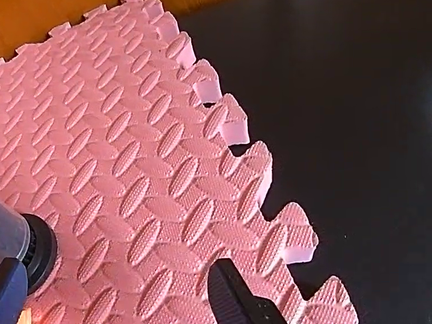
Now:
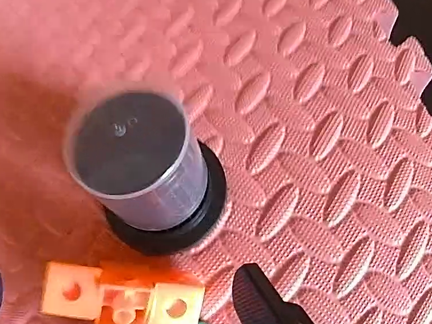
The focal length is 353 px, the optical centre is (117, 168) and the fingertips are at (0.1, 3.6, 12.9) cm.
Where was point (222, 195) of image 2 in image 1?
[54, 253]
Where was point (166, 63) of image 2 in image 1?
[29, 165]
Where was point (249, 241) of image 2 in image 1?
[72, 284]
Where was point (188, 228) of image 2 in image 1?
[23, 276]
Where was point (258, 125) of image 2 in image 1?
[83, 199]
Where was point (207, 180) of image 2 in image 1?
[32, 240]
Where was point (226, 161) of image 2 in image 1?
[59, 229]
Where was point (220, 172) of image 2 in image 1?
[51, 237]
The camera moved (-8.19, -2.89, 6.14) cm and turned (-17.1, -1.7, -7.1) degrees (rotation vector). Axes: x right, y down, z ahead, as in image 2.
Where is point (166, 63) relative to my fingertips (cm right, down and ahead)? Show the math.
Match in image 1: (29, 165)
Lens distortion: small
Without the rotation = (29, 165) rotated by (17.1, 1.7, 7.1) degrees = (44, 46)
Parallax in x = 44 - 166 = -122 px
Pixels from centre = 44 - 117 = -73 px
Depth = (focal length * move right - pixels from centre * move ahead) / parallax = (353 * (-8.19) - (-73) * 6.14) / (-122) = (-2891.07 - (-448.22)) / (-122) = -2442.85 / (-122) = 20.0 cm
Right of the camera ≈ 2.9 cm
Down from the camera ≈ -6.2 cm
From the fingertips = (right, down, depth) - fingertips = (2.9, -6.2, 20.0) - (0.1, 3.6, 12.9) = (2.8, -9.8, 7.1) cm
Is that point where the fingertips would close? no
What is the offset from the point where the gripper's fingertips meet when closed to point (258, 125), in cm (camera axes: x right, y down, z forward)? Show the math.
Match in image 1: (83, 199)
Lens distortion: large, but it has little effect on this depth
Without the rotation = (83, 199) rotated by (17.1, 1.7, 7.1) degrees = (96, 89)
Parallax in x = 96 - 258 = -162 px
Pixels from centre = 96 - 117 = -21 px
Depth = (focal length * move right - pixels from centre * move ahead) / parallax = (353 * (-8.19) - (-21) * 6.14) / (-162) = (-2891.07 - (-128.94)) / (-162) = -2762.13 / (-162) = 17.1 cm
Right of the camera ≈ 7.3 cm
Down from the camera ≈ -2.2 cm
From the fingertips = (right, down, depth) - fingertips = (7.3, -2.2, 17.1) - (0.1, 3.6, 12.9) = (7.2, -5.8, 4.2) cm
Is that point where the fingertips would close? no
